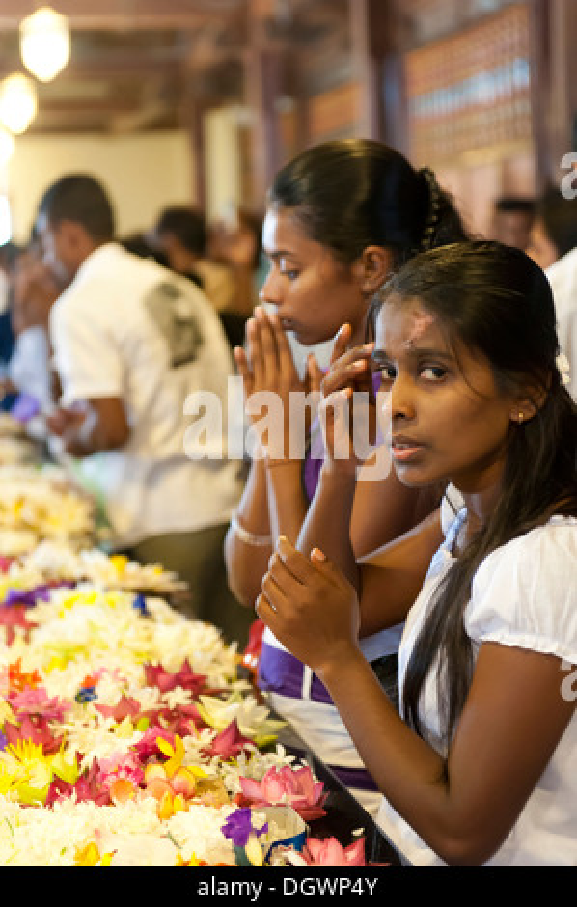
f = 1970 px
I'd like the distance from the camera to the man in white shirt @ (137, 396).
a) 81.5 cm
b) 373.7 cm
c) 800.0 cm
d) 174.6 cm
b
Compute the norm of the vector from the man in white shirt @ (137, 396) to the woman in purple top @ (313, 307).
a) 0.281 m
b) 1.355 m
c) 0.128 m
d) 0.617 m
b
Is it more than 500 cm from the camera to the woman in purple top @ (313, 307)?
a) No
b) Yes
a
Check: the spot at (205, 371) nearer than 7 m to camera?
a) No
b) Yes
b
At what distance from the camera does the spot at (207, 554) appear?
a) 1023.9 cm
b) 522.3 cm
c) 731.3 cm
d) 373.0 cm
d
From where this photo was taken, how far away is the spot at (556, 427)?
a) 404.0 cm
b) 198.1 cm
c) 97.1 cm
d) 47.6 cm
b
